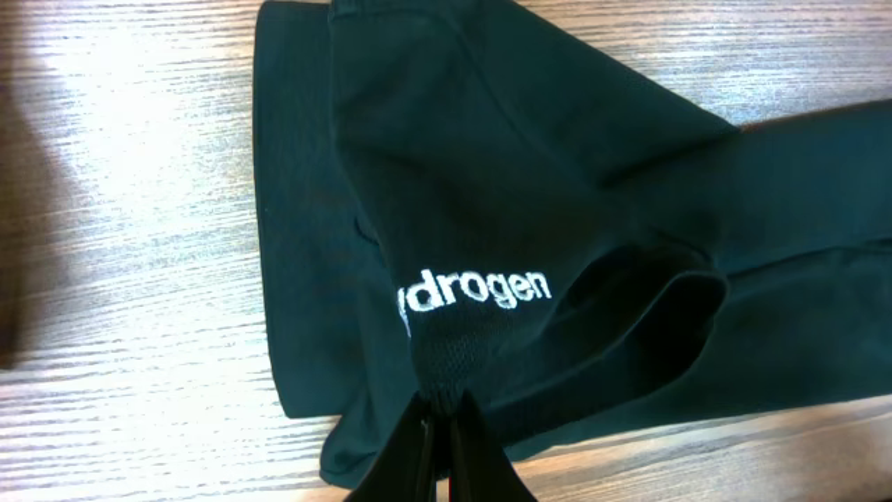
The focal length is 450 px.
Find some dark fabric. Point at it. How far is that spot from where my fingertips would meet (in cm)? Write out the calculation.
Where the fingertips would meet: at (442, 412), depth ~ 9.5 cm
Dark fabric: at (673, 241), depth ~ 24.8 cm
Forward = object depth - fingertip depth = 24.8 - 9.5 = 15.3 cm
Right of the fingertips ~ 12.6 cm
Down from the fingertips ~ -4.0 cm
Distance = sqrt(forward**2 + right**2 + down**2) = sqrt(15.3**2 + 12.6**2 + (-4.0)**2) = 20.2 cm
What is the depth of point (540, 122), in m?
0.226
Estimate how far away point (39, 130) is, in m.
0.195
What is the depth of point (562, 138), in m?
0.230
